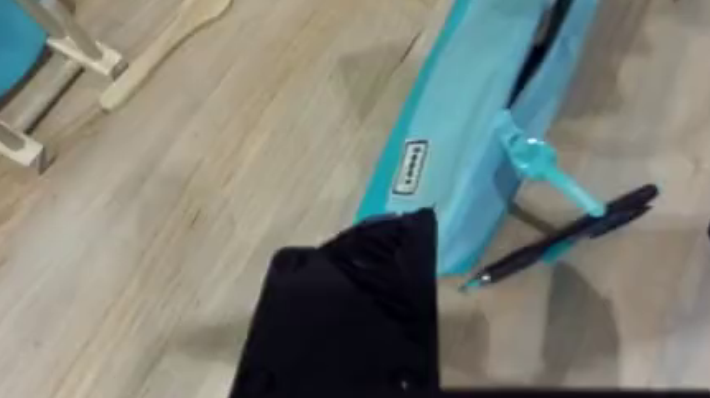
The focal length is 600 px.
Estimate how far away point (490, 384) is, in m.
0.347
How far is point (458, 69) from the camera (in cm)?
34.0
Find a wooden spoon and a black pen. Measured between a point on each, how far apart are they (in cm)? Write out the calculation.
Wooden spoon: at (208, 0), depth ≈ 39.2 cm
Black pen: at (630, 206), depth ≈ 38.3 cm
Gap across the image ≈ 30.4 cm
Depth gap = 39.2 - 38.3 = 0.9 cm
Straight-line distance = sqrt(gap across the image^2 + depth gap^2) = sqrt(30.4^2 + 0.9^2) = 30.4 cm
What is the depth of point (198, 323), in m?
0.337
